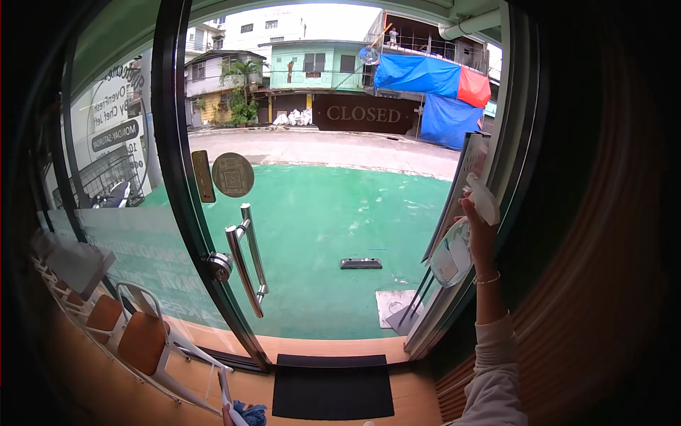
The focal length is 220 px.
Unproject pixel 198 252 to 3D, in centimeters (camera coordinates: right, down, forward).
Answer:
(-46.6, 9.8, 57.5)

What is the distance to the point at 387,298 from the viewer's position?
6.695 feet

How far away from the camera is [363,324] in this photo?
1751mm

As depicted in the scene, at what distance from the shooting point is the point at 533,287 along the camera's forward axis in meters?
0.558

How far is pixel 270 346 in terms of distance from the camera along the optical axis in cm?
133.5

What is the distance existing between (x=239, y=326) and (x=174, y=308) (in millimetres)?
443

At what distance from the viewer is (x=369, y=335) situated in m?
1.638

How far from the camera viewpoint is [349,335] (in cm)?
162.5

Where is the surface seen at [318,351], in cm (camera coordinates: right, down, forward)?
(-19.2, 96.5, 140.0)

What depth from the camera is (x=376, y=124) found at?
428 millimetres

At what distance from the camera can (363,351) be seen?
4.743ft

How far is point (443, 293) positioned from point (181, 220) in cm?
123.9

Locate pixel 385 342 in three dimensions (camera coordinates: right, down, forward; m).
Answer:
(0.318, 0.940, 1.477)

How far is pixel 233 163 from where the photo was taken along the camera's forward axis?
1.558 feet
